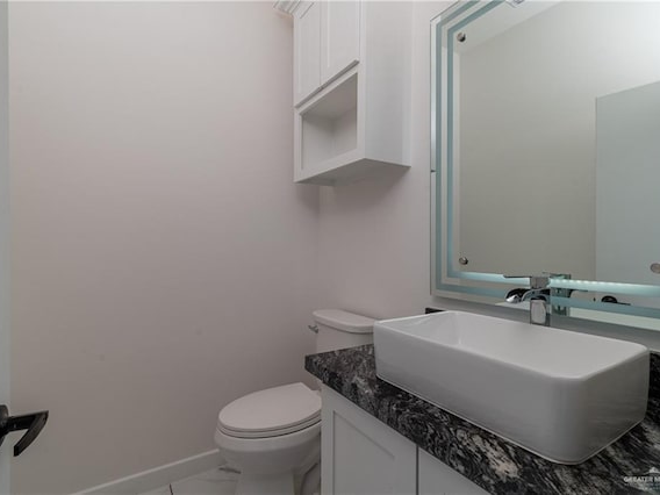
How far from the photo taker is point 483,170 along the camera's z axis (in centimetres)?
111

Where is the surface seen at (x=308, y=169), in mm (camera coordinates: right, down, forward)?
(-103, -368, 1551)

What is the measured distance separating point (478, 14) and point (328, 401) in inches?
49.7

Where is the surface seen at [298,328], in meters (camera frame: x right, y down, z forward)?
(-0.18, 0.45, 1.86)

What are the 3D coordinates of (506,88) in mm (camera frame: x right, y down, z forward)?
(545, -493, 1050)

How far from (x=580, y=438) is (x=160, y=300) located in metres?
1.52

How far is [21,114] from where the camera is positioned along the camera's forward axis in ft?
4.02

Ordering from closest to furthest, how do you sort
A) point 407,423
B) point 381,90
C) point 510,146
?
point 407,423 → point 510,146 → point 381,90

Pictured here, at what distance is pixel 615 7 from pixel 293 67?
1320 millimetres

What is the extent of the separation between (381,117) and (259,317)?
1139mm

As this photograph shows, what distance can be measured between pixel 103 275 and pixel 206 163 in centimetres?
68

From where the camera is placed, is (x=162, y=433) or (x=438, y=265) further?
(x=162, y=433)

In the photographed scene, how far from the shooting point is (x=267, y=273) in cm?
177

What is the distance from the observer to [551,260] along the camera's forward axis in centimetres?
93

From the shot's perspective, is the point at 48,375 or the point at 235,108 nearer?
the point at 48,375

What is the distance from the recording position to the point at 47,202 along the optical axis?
1271mm

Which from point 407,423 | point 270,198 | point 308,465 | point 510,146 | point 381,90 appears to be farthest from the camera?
point 270,198

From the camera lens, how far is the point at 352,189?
5.34 feet

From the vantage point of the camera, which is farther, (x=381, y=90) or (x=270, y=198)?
(x=270, y=198)

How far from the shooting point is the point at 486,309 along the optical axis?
1070 mm

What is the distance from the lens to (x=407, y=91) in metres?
1.30

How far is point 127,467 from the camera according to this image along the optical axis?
1.42m

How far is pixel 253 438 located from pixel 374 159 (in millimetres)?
1092
